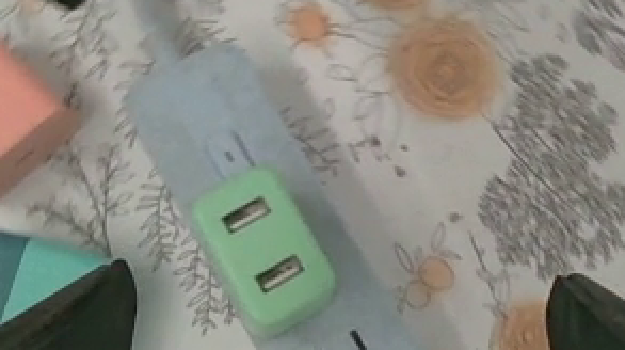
Input: Locate the teal plug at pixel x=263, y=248 in 3D relative to the camera. Output x, y, z in cm, where the axes are x right, y down, z forward.
Output: (-2.3, 1.7, 22.1)
